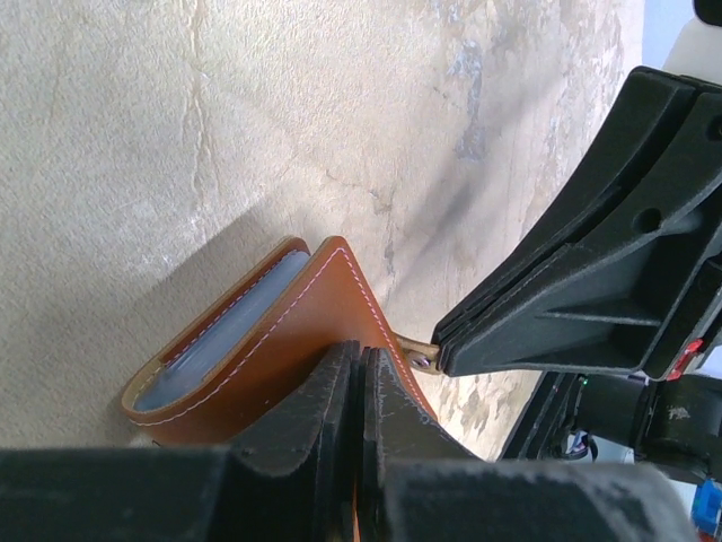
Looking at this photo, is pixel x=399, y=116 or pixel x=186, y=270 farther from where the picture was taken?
pixel x=399, y=116
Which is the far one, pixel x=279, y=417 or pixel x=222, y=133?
pixel x=222, y=133
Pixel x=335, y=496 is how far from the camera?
about 8.5cm
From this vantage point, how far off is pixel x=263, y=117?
about 14.6cm
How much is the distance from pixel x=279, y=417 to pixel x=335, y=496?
about 1.7cm
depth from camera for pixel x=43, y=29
about 10.1cm
